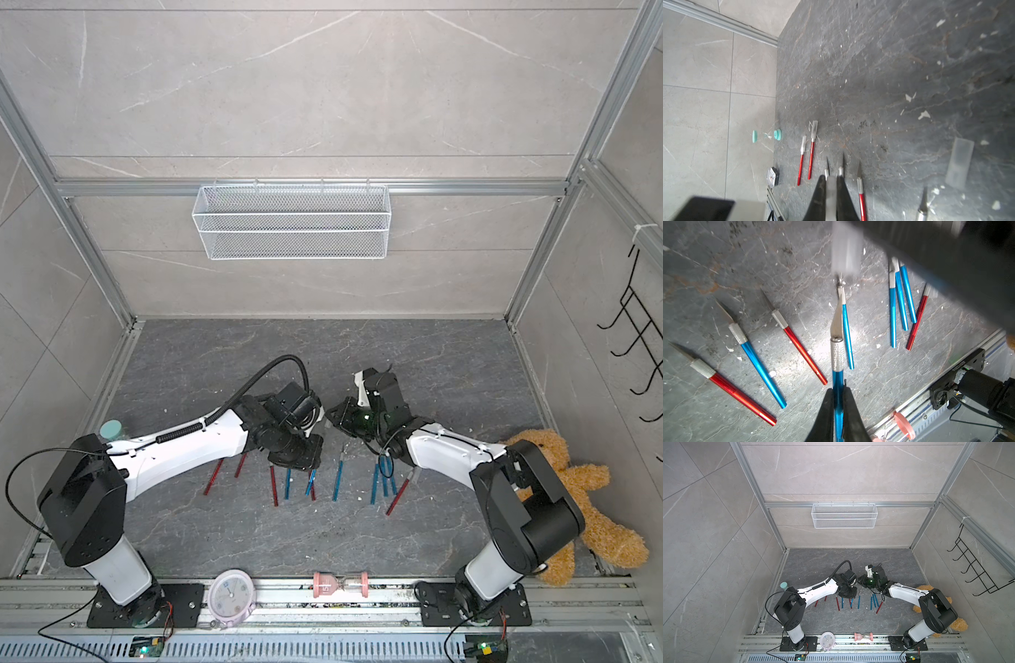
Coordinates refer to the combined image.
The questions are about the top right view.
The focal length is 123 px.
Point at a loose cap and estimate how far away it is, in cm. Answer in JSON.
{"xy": [959, 162], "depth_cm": 11.4}
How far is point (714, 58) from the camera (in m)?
0.526
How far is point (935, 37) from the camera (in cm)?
13.1
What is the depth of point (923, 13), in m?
0.140
